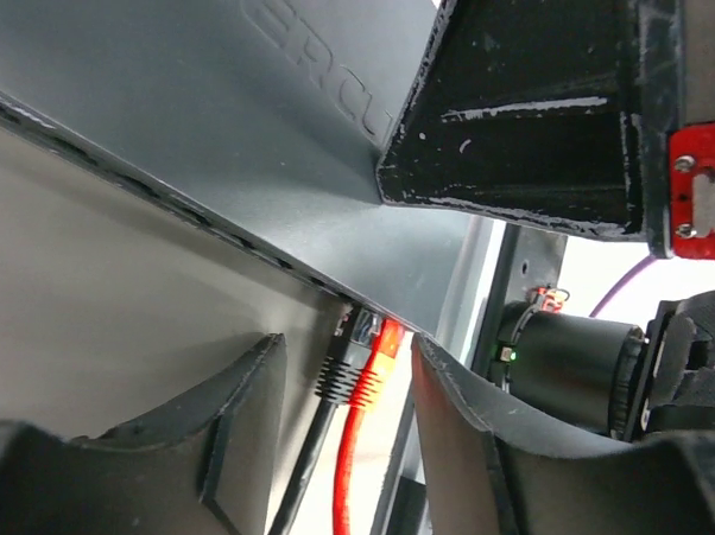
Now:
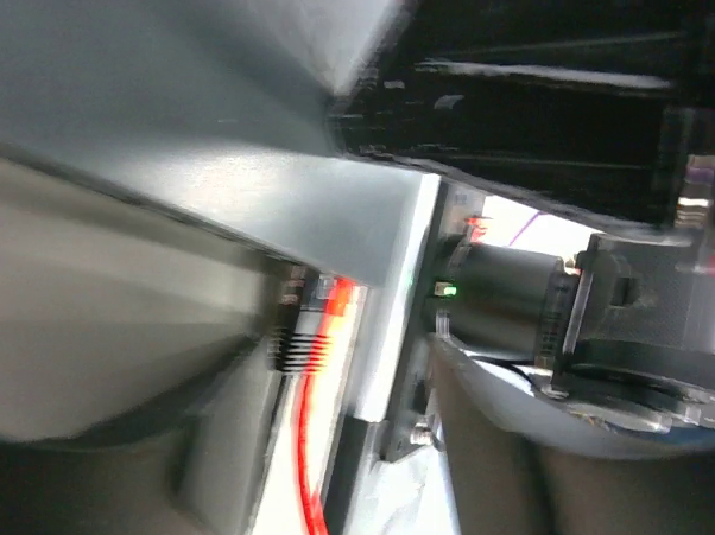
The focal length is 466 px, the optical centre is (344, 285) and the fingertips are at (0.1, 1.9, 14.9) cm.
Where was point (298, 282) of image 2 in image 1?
[348, 316]
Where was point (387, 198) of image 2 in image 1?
[438, 250]
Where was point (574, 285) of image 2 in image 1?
[646, 352]
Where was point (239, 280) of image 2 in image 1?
[293, 312]
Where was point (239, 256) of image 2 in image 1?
[297, 292]
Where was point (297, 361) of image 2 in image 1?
[343, 390]
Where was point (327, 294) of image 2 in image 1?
[376, 333]
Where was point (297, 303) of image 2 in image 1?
[346, 335]
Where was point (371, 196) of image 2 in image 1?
[421, 246]
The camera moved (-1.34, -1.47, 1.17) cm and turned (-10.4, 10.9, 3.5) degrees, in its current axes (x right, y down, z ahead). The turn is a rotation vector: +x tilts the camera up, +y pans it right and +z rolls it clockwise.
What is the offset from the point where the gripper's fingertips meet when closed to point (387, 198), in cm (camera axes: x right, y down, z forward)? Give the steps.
Match in image 1: (438, 250)
Lens distortion: small
Without the rotation = (438, 250) rotated by (10.4, -10.9, -3.5) degrees = (344, 161)
Shift in x = 344 - 387 = -43 px
Pixels from centre = 344 - 344 = 0 px
Depth = (focal length · move right - pixels from centre · move ahead) / shift = (466 · (-1.34) - 0 · 1.17) / (-43) = (-624.44 - 0) / (-43) = -624.44 / (-43) = 14.5 cm
Right of the camera = (x - centre x) · depth / focal length = (387 - 344) · 14.5 / 466 = 1.3 cm
Down from the camera = (y - centre y) · depth / focal length = (198 - 285) · 14.5 / 466 = -2.7 cm
Offset = (right, down, depth) - fingertips = (1.3, -2.7, 14.5) - (0.1, 1.9, 14.9) = (1.2, -4.6, -0.4) cm
Would closing now pinch that exact spot? no
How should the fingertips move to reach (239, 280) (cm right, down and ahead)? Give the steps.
Match in image 1: (293, 312)
Lens distortion: small
Without the rotation = (293, 312) rotated by (10.4, -10.9, -3.5) degrees = (199, 232)
Shift in y = 232 - 280 = -48 px
Pixels from centre = 232 - 285 = -53 px
Depth = (focal length · move down - pixels from centre · move ahead) / shift = (466 · (-1.47) - (-53) · 1.17) / (-48) = (-685.02 - (-62.01)) / (-48) = -623.01 / (-48) = 13.0 cm
Right of the camera = (x - centre x) · depth / focal length = (239 - 344) · 13.0 / 466 = -2.9 cm
Down from the camera = (y - centre y) · depth / focal length = (280 - 285) · 13.0 / 466 = -0.1 cm
Offset = (right, down, depth) - fingertips = (-2.9, -0.1, 13.0) - (0.1, 1.9, 14.9) = (-3.0, -2.0, -1.9) cm
Would closing now pinch that exact spot? no
